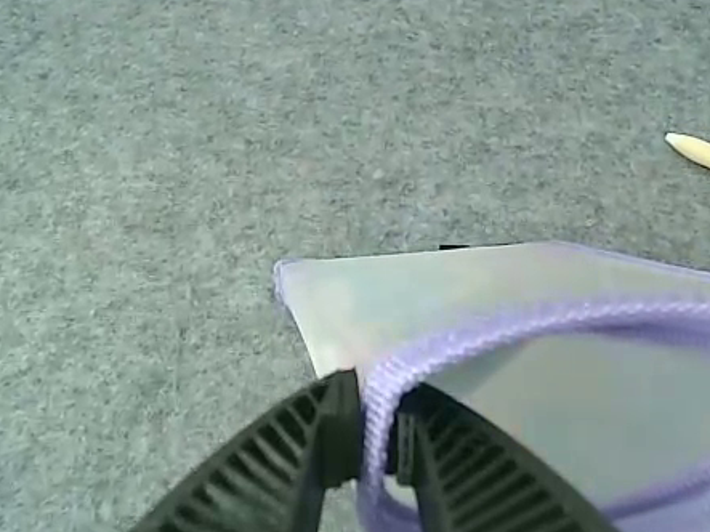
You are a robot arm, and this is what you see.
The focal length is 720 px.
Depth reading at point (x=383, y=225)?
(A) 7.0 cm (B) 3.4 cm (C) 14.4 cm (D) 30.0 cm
(D)
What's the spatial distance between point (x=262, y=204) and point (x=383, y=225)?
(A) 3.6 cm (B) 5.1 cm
(B)
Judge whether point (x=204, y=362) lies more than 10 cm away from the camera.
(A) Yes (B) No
(A)
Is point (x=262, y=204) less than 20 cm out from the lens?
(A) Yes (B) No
(B)
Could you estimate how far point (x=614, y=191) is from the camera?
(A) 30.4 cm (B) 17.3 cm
(A)
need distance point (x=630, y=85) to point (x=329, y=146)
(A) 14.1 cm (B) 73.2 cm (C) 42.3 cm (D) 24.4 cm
(A)
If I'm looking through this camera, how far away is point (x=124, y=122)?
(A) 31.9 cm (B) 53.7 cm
(A)
